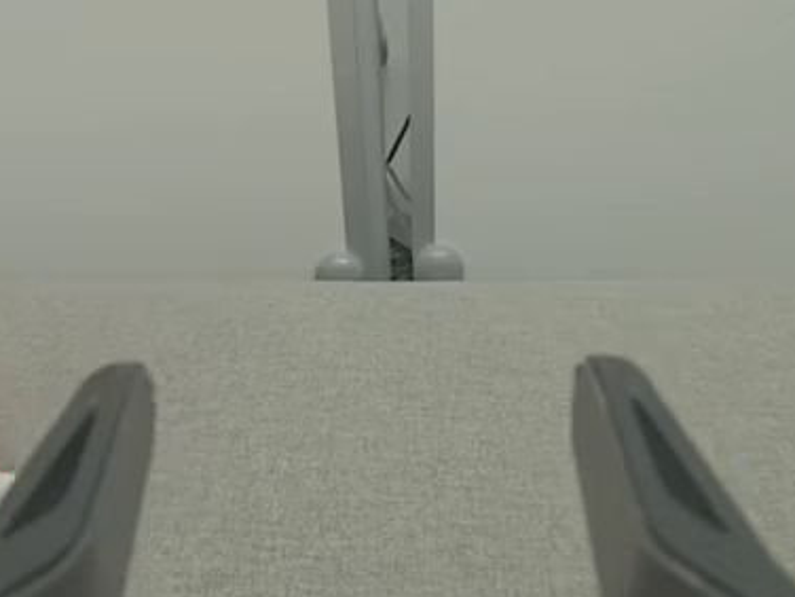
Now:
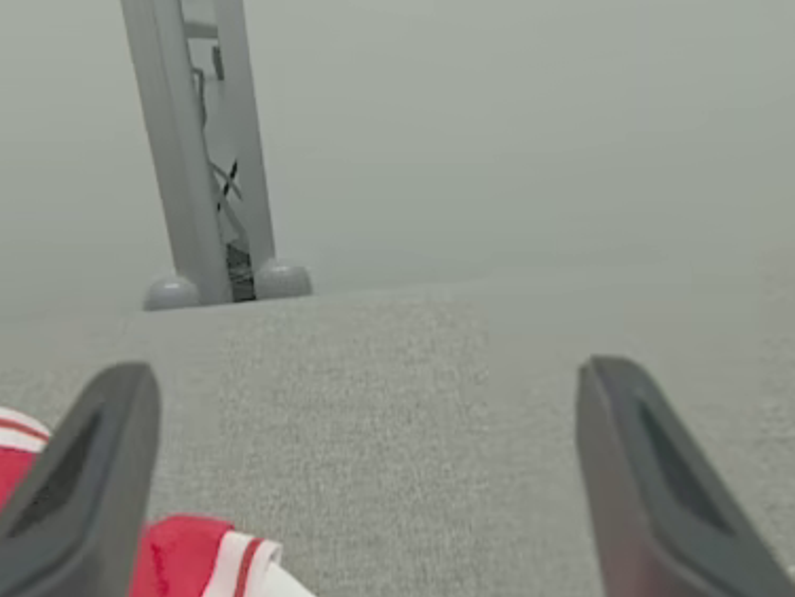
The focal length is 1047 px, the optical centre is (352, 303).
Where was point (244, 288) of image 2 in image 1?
[401, 269]
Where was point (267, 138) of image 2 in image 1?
[436, 136]
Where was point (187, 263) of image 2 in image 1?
[356, 241]
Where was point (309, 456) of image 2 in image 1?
[498, 407]
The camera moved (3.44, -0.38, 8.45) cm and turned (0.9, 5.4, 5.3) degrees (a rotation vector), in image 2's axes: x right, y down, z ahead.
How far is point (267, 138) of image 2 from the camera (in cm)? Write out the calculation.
In image 1: (436, 136)
Lens distortion: small
Corrected for the turn = (436, 136) rotated by (-0.9, -5.4, -5.3) degrees = (322, 151)
Parallax in x = 322 - 267 = 55 px
Pixels from centre = 322 - 352 = -30 px
Depth = (focal length * move right - pixels from centre * move ahead) / parallax = (1047 * 3.44 - (-30) * 8.45) / 55 = (3601.68 - (-253.5)) / 55 = 3855.18 / 55 = 70.1 cm
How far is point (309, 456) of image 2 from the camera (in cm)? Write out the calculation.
In image 1: (498, 407)
Lens distortion: small
Corrected for the turn = (498, 407) rotated by (-0.9, -5.4, -5.3) degrees = (408, 413)
Parallax in x = 408 - 309 = 99 px
Pixels from centre = 408 - 352 = 56 px
Depth = (focal length * move right - pixels from centre * move ahead) / parallax = (1047 * 3.44 - 56 * 8.45) / 99 = (3601.68 - 473.2) / 99 = 3128.48 / 99 = 31.6 cm
